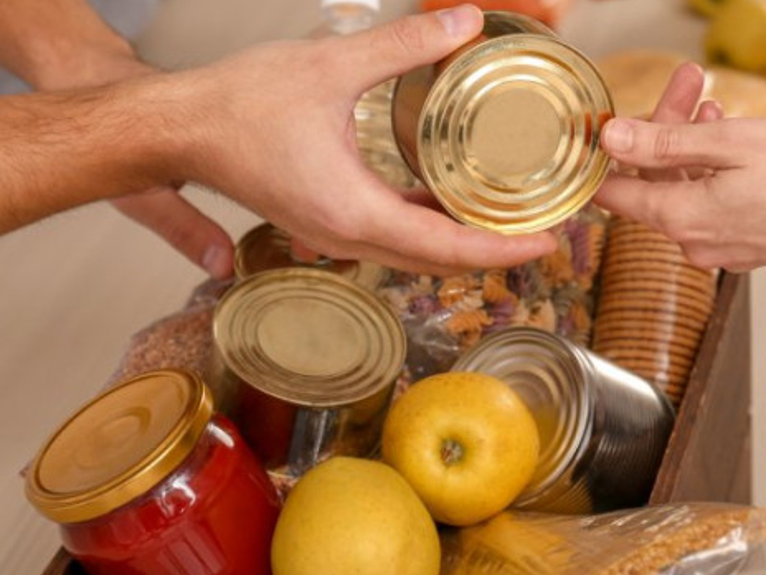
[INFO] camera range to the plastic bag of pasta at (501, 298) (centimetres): 94.6
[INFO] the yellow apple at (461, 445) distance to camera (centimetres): 81.6
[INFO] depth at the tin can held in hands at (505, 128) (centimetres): 81.2
